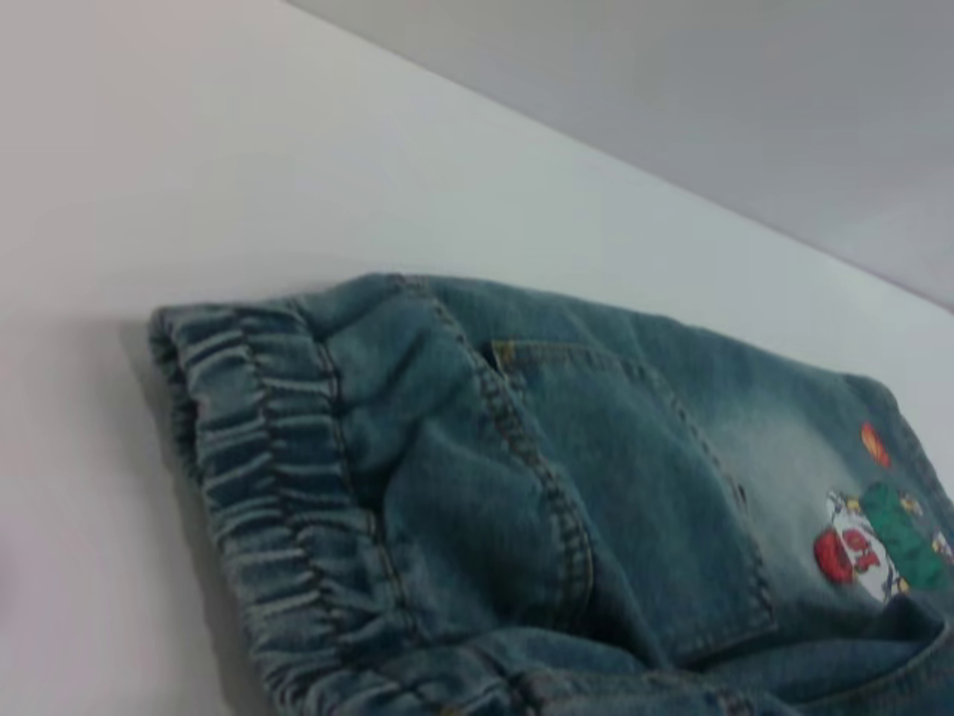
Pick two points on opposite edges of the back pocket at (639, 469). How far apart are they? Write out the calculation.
Real size ~ 12.8 cm
Edge pixels: (582, 346), (722, 648)
Size in pixels = sqrt((722 - 582)**2 + (648 - 346)**2) = 333 px
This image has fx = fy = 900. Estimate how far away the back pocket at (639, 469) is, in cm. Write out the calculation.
Depth = focal length * real size / size in pixels = 900 * 12.8 / 333 = 34.6 cm
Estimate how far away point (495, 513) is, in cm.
26.6
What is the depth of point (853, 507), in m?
0.48
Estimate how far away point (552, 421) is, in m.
0.34
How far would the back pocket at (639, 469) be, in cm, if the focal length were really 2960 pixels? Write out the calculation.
Depth = focal length * real size / size in pixels = 2960 * 12.8 / 333 = 113.8 cm
